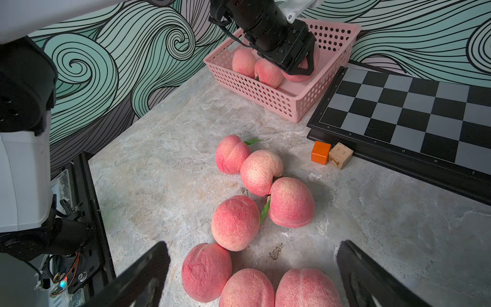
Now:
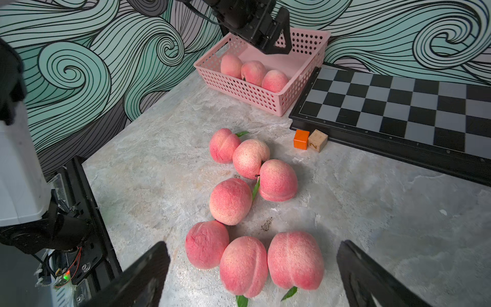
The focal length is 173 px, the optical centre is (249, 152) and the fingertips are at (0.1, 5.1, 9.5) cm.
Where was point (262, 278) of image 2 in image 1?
out of view
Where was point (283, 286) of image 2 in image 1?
out of view
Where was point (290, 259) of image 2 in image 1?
out of view
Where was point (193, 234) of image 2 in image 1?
[191, 263]
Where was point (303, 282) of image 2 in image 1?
out of view
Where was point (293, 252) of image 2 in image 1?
[308, 305]
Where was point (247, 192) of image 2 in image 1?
[255, 214]
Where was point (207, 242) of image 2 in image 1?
[206, 274]
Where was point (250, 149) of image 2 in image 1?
[260, 164]
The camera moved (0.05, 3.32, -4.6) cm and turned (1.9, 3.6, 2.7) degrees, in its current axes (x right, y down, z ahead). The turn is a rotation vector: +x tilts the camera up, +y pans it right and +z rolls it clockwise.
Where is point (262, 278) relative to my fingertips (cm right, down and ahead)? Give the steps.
Match in image 1: out of view, so can't triangulate
Depth by eye ≈ 24.9 cm
Right of the camera ≈ 1.8 cm
Down from the camera ≈ 17.0 cm
Offset = (right, down, depth) - fingertips = (1.8, 17.0, 24.9) - (0.1, 5.1, 9.5) = (1.7, 11.9, 15.4) cm
Would closing now pinch that exact spot? no
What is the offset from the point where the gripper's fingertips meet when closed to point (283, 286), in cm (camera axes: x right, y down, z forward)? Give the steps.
Match in image 1: out of view, so can't triangulate
Depth by eye ≈ 23.3 cm
Right of the camera ≈ 4.5 cm
Down from the camera ≈ 16.9 cm
Offset = (right, down, depth) - fingertips = (4.5, 16.9, 23.3) - (0.1, 5.1, 9.5) = (4.4, 11.8, 13.8) cm
Would closing now pinch that exact spot? no
